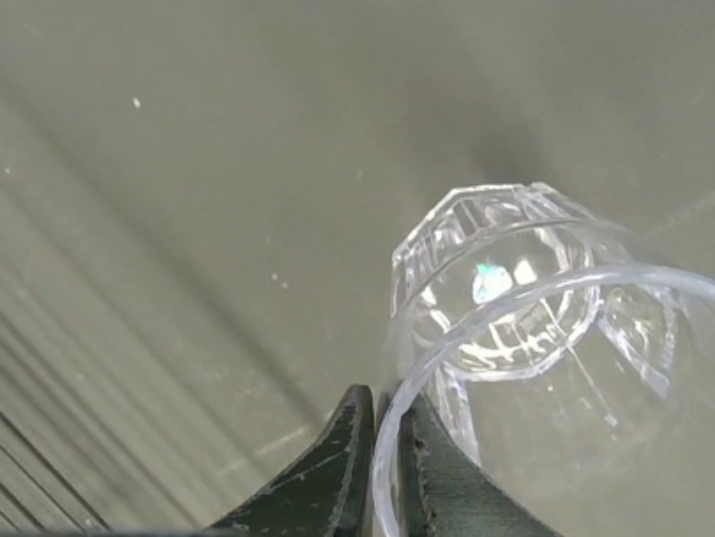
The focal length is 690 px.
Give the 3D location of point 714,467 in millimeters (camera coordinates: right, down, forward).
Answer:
(136, 76, 251)

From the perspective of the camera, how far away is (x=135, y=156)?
27.8 centimetres

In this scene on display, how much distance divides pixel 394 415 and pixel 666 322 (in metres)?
0.157

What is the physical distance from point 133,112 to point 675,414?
9.24 inches

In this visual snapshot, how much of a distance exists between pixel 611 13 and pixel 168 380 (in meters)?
0.226

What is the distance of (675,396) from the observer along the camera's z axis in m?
0.246

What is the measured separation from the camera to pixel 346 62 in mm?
247

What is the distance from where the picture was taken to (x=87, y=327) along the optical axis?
1.007 feet

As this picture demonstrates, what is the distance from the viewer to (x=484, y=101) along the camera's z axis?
0.239 metres

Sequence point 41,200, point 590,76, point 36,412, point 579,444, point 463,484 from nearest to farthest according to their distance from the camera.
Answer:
point 463,484 < point 590,76 < point 579,444 < point 41,200 < point 36,412

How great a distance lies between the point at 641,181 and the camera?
233 millimetres

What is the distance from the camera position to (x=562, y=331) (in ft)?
0.803

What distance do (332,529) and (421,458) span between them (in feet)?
0.089

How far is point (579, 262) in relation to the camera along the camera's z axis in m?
0.237

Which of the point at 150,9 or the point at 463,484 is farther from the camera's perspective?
the point at 150,9

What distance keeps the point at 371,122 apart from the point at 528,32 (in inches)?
2.43

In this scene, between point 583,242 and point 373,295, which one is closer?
point 583,242

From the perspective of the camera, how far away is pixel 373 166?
25.5 cm

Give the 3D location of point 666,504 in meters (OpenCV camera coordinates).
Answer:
(0.121, 0.092, 0.258)

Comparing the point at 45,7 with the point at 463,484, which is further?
the point at 45,7

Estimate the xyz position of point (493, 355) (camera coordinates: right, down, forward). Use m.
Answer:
(0.050, 0.032, 0.248)

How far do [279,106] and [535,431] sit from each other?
0.503 ft

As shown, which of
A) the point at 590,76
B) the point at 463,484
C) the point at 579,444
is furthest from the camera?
the point at 579,444
